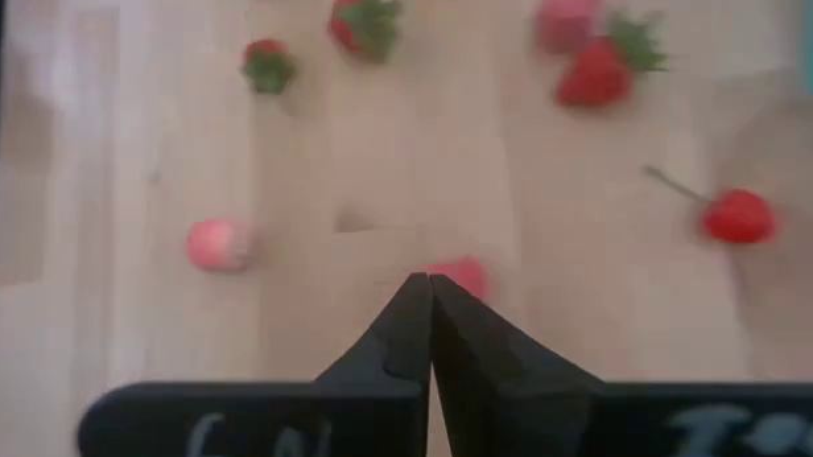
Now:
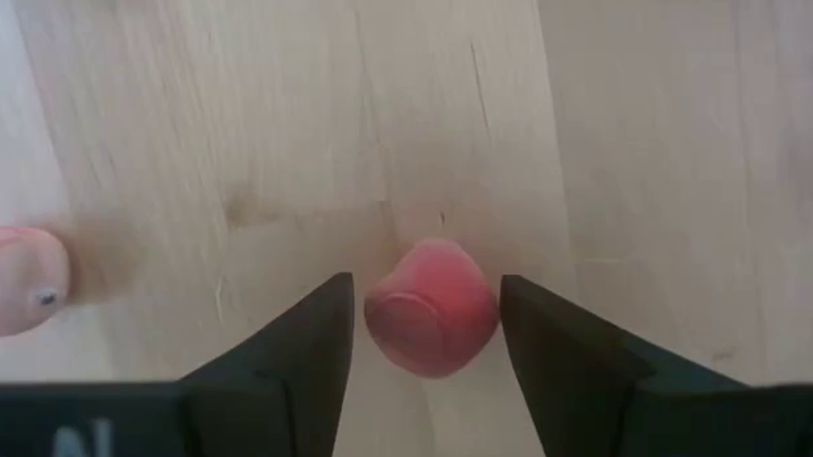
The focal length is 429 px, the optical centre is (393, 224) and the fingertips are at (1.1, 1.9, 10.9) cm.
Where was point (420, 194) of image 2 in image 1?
[440, 225]
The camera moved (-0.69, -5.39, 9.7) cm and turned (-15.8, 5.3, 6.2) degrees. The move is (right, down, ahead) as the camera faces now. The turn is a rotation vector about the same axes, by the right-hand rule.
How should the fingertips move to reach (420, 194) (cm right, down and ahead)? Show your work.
Same point in image 1: (440, 225)
Lens distortion: small
Corrected for the turn = (440, 225) rotated by (15.8, -5.3, -6.2) degrees = (394, 101)
Disparity in y = 101 - 194 = -93 px
Pixels from centre = 101 - 224 = -123 px
Depth = (focal length * move down - pixels from centre * move ahead) / disparity = (429 * (-5.39) - (-123) * 9.7) / (-93) = (-2312.31 - (-1193.1)) / (-93) = -1119.21 / (-93) = 12.0 cm
Right of the camera = (x - centre x) * depth / focal length = (420 - 393) * 12.0 / 429 = 0.8 cm
Down from the camera = (y - centre y) * depth / focal length = (194 - 224) * 12.0 / 429 = -0.8 cm
Offset = (right, down, depth) - fingertips = (0.8, -0.8, 12.0) - (1.1, 1.9, 10.9) = (-0.3, -2.7, 1.1) cm
Is that point where the fingertips would close? no
